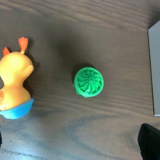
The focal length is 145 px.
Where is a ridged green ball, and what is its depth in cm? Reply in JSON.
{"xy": [89, 82], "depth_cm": 24.3}
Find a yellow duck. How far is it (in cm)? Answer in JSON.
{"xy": [13, 86], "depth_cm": 21.2}
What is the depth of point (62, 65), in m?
0.273
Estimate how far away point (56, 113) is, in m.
0.253
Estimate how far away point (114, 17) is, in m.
0.312
